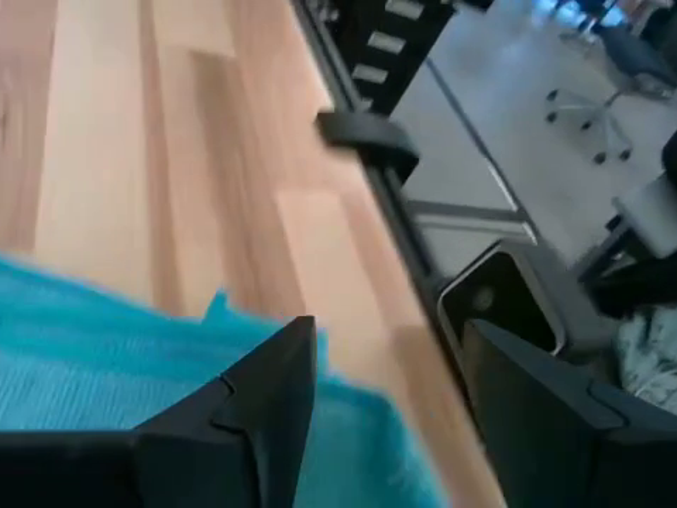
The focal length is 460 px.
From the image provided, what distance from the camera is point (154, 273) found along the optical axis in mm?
160

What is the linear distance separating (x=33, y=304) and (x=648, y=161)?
11.244 ft

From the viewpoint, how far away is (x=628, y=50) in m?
2.615

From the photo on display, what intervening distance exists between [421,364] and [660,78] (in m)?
3.127

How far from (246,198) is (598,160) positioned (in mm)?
3033

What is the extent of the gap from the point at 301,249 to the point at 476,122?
94.45 inches

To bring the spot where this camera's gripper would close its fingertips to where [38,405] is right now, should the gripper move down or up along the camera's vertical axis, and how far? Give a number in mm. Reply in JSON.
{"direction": "down", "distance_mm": 20}

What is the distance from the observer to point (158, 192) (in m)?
0.183

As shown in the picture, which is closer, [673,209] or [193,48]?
[193,48]

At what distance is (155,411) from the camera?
0.132 metres

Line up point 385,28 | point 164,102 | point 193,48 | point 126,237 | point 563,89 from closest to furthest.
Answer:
point 126,237 → point 164,102 → point 193,48 → point 385,28 → point 563,89

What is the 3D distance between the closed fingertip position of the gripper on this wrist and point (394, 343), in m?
0.077

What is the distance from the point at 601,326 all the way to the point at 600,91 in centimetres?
371.1

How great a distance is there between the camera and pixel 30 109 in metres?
0.183

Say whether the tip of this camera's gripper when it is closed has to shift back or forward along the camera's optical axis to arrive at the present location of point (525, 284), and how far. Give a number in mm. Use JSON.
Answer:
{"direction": "forward", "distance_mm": 46}

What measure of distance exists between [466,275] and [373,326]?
1.66 inches

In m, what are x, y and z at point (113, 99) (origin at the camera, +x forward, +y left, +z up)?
(0.204, 0.099, 0.068)

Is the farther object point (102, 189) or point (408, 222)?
point (408, 222)

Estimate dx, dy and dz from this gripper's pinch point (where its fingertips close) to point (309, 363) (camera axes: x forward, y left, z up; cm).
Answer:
(-1.9, 2.0, -0.1)

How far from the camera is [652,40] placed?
2.749m

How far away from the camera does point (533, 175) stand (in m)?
2.263

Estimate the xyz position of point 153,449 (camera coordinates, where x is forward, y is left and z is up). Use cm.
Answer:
(3.5, 1.4, -1.5)

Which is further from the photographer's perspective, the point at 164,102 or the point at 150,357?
the point at 164,102

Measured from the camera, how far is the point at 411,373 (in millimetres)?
177

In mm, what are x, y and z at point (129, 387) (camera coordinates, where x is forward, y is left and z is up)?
(134, 61, -39)

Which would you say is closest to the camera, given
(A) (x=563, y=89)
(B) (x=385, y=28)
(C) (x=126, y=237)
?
(C) (x=126, y=237)

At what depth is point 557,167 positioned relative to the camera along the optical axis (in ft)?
7.944
